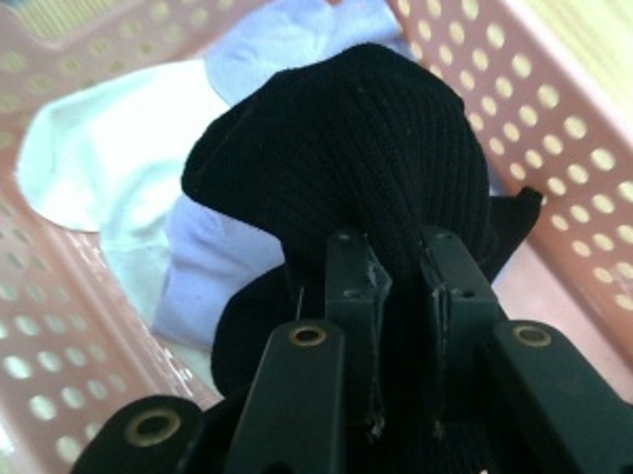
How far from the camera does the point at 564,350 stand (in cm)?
6.4

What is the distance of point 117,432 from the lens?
56 millimetres

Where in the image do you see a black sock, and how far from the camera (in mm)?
(368, 163), 106 mm

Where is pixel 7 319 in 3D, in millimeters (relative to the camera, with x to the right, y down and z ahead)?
(-103, 28, 160)

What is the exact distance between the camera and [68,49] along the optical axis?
20.1 cm

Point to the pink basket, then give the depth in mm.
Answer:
(579, 182), 175 mm

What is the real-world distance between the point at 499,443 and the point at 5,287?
6.82 inches

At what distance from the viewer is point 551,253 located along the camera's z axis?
21.4cm

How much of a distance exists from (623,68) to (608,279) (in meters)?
0.122

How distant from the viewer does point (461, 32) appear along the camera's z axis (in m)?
0.184

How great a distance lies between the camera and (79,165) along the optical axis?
226 mm

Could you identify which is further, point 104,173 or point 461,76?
point 104,173

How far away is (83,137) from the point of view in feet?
0.740

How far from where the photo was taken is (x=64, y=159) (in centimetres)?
22.5

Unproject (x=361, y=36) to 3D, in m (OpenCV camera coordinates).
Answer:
(0.023, -0.100, 0.226)

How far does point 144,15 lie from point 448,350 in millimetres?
207

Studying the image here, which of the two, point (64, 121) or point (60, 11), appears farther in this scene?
point (60, 11)

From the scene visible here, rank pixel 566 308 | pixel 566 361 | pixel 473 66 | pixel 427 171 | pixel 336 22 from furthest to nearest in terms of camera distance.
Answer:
pixel 336 22, pixel 566 308, pixel 473 66, pixel 427 171, pixel 566 361

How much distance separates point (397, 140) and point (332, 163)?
0.055ft
